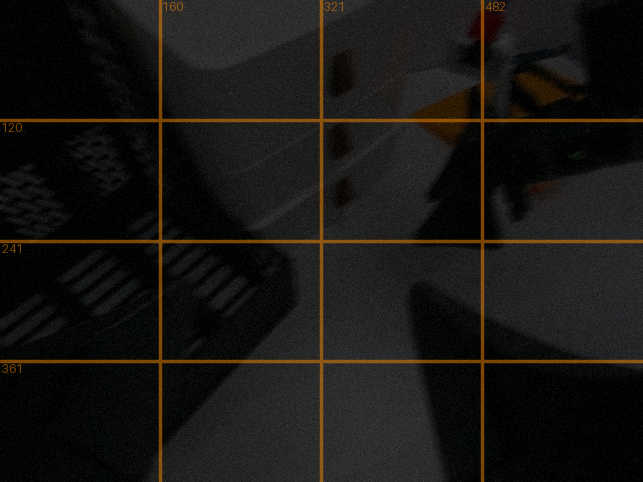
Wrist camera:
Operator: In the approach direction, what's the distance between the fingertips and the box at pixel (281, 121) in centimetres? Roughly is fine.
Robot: Roughly 23 cm ahead of the tips.
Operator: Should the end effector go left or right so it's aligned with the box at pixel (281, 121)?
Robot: My answer: left.
